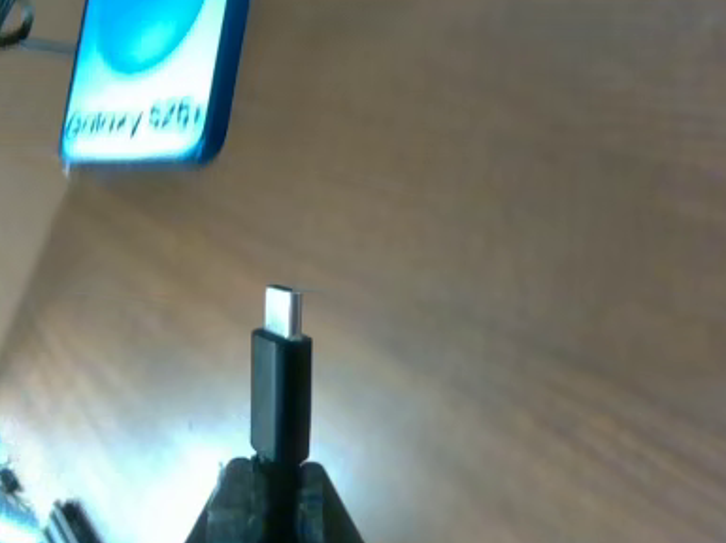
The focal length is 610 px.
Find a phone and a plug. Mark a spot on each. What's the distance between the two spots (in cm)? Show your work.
Phone: at (153, 44), depth: about 18.8 cm
Plug: at (281, 374), depth: about 9.0 cm
Difference in the image plane: about 9.4 cm
Depth difference = 18.8 - 9.0 = 9.8 cm
Total distance = sqrt(difference in the image plane^2 + depth difference^2) = sqrt(9.4^2 + 9.8^2) = 13.6 cm
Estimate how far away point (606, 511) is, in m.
0.307
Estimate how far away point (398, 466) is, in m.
0.397
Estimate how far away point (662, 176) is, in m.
0.332
